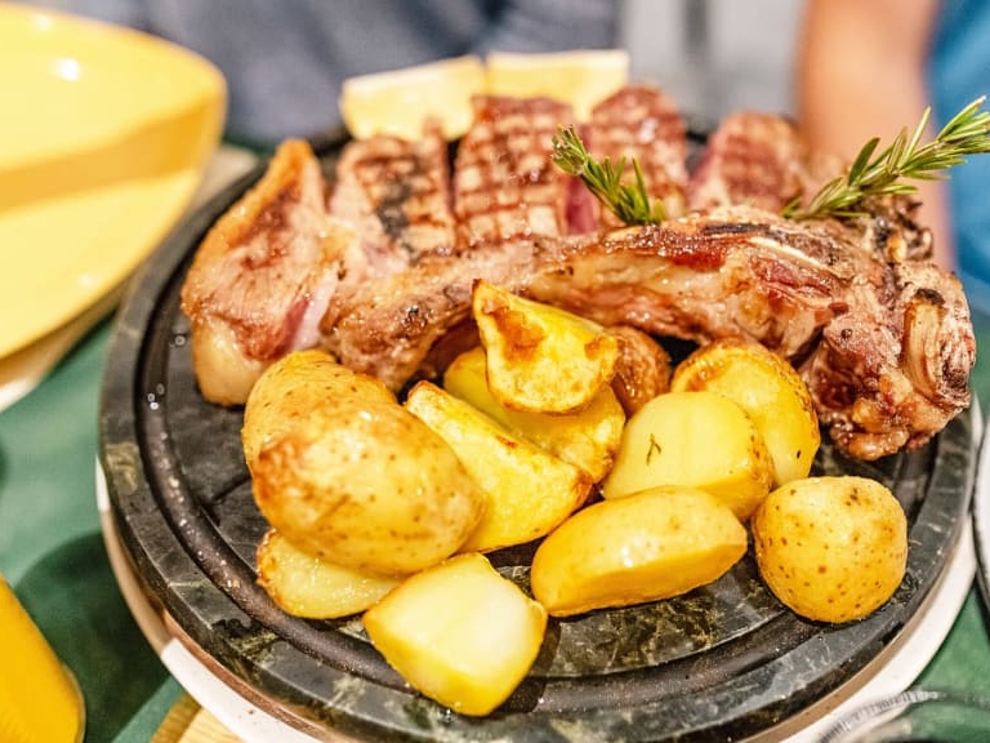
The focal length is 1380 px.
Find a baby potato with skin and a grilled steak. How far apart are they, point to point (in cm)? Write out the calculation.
Baby potato with skin: pixel (368, 488), depth ≈ 31.5 cm
Grilled steak: pixel (602, 276), depth ≈ 37.8 cm
Difference in the image plane ≈ 7.7 cm
Depth difference = 37.8 - 31.5 = 6.3 cm
Total distance = √(difference in the image plane² + depth difference²) = √(7.7² + 6.3²) = 9.9 cm
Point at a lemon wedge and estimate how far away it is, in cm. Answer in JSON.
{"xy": [413, 98], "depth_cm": 52.1}
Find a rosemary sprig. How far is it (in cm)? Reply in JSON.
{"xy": [904, 163], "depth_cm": 36.9}
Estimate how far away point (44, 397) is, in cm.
43.7
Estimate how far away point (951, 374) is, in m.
0.36
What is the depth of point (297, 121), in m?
0.67
